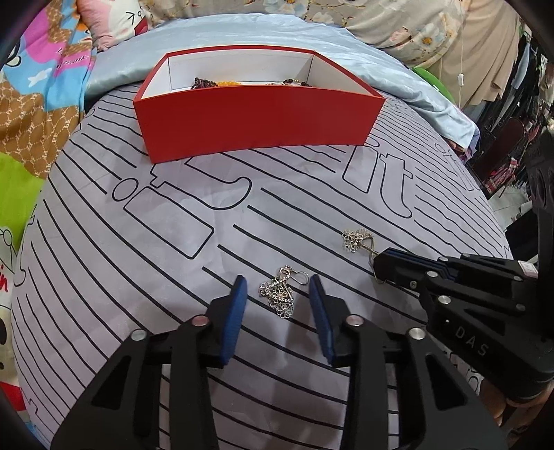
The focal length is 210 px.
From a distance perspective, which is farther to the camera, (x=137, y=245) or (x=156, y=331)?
(x=137, y=245)

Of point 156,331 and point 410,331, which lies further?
point 156,331

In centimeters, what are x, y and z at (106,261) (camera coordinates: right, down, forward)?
(-12.2, 2.6, 11.5)

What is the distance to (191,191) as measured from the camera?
0.156m

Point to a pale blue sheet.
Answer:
(242, 31)

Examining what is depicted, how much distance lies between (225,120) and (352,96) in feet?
0.375

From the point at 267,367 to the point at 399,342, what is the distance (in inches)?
2.98

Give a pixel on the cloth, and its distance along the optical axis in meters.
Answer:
(172,242), 0.133 meters

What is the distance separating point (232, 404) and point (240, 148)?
198mm

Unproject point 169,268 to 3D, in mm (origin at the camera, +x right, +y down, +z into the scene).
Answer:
(-70, 28, 124)

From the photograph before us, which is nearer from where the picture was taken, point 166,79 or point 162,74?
point 162,74

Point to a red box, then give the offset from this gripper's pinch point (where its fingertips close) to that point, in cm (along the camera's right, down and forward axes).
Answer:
(256, 114), offset (-1.7, -12.5, 2.6)

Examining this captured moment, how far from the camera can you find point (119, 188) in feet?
0.479

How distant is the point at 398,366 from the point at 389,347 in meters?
0.013

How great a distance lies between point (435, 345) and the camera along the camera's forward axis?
5.4 centimetres

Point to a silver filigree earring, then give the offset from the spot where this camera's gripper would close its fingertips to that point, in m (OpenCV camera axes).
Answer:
(279, 294), offset (0.002, 0.008, -0.003)

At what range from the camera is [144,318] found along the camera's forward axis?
0.104 metres

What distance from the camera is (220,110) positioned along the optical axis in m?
0.143

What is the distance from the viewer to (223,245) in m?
0.139

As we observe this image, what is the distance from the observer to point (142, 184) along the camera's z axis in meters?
0.152

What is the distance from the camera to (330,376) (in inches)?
4.09
